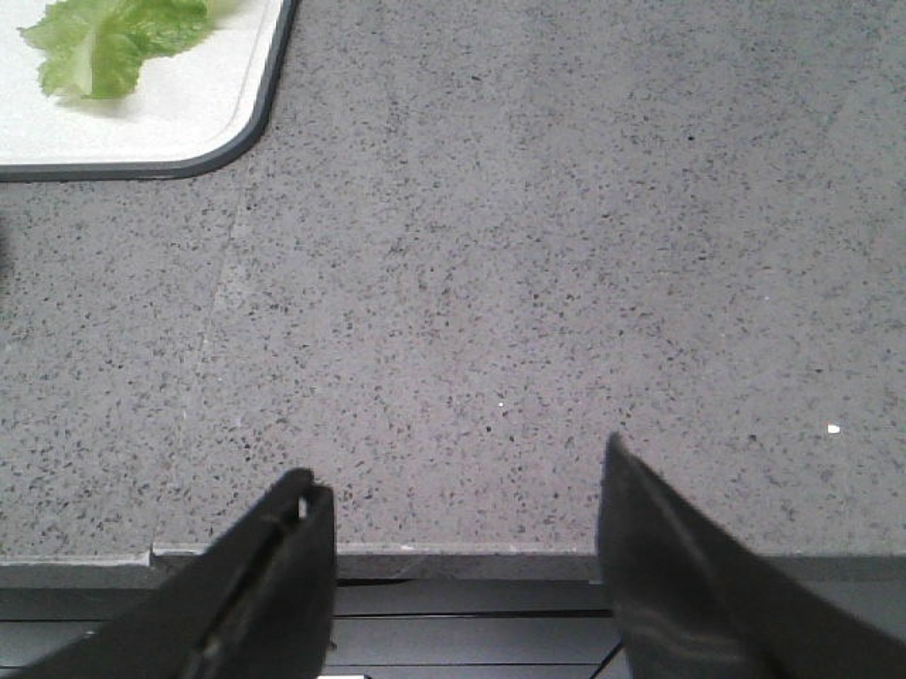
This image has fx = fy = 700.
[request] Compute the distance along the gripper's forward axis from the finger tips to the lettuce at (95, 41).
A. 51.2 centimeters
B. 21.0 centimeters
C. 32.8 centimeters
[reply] C
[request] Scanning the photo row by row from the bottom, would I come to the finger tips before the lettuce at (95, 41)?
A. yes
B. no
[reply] A
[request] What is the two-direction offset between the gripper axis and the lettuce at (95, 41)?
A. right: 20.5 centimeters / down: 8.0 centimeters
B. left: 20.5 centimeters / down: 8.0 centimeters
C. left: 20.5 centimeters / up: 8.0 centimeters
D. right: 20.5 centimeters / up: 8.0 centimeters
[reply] C
